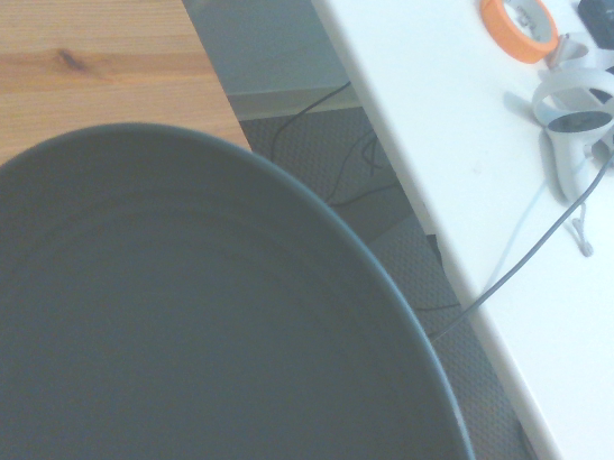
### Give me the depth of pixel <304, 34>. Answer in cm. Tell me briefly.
About 140.7 centimeters.

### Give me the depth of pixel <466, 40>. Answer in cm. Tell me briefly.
About 77.1 centimeters.

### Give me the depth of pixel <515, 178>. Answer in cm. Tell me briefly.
About 70.8 centimeters.

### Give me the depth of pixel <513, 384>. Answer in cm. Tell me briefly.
About 58.8 centimeters.

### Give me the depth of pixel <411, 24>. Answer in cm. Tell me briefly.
About 72.8 centimeters.

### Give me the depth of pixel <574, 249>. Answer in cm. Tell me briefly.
About 71.1 centimeters.

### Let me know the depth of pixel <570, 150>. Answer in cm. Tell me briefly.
73.0 centimeters or so.

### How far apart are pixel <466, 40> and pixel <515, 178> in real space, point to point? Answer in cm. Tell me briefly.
Best guess: 17.8 centimeters.

